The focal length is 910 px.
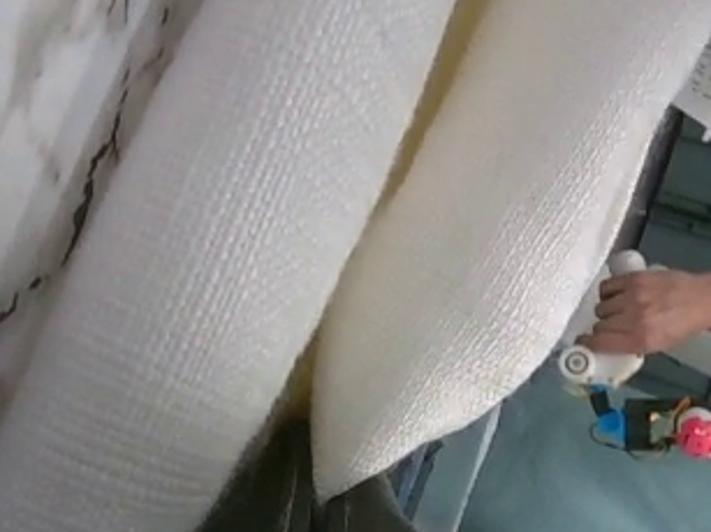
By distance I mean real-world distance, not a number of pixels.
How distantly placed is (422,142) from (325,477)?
0.143ft

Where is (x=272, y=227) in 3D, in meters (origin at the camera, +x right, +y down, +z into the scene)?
(-0.008, -0.003, 0.085)

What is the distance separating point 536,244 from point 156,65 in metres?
0.048

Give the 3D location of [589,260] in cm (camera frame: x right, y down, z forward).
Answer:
(2.9, -0.1, 11.3)

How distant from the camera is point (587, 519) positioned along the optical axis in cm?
91.3

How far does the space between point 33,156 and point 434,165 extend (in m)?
0.052

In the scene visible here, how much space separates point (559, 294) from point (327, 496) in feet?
0.124

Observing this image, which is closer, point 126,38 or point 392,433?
point 126,38

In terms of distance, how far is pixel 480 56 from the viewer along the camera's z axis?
0.111 metres

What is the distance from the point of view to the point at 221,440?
8.8 cm

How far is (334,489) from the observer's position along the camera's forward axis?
11.1cm

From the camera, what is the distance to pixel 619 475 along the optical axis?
2.994ft

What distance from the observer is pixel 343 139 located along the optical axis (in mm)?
88

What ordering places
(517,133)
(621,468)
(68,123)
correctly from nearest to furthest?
(68,123) → (517,133) → (621,468)

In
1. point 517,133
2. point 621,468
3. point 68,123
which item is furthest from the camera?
point 621,468

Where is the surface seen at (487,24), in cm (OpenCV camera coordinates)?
(1.6, -2.9, 11.1)

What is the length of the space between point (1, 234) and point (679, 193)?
239.2 centimetres

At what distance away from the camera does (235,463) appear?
95 millimetres

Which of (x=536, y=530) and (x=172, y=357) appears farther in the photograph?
(x=536, y=530)

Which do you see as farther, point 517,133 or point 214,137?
point 517,133

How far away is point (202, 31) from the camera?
85 millimetres

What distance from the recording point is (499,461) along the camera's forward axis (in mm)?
963
